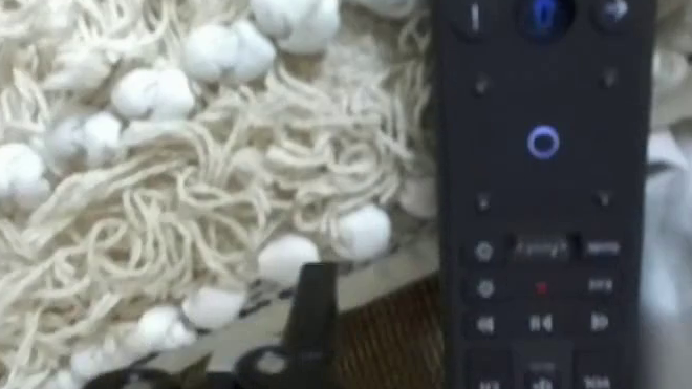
Input: Estimate the real-world distance between the black remote at pixel (546, 152) and the point at (164, 209).
Options: 0.043 m | 0.086 m
Output: 0.086 m
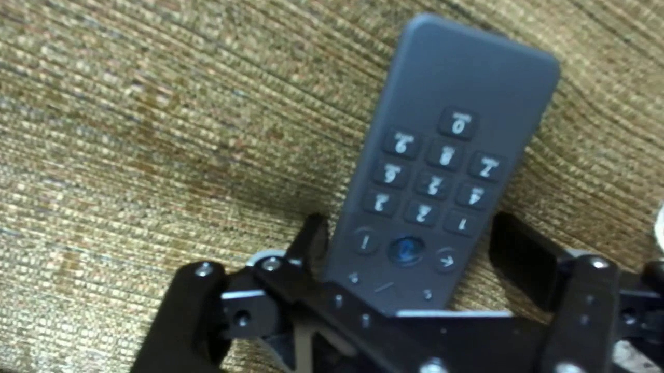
Input: Estimate the real-world distance between the point at (460, 91) and the black remote at pixel (440, 171).
Options: 0.024 m | 0.052 m | 0.112 m
Output: 0.024 m
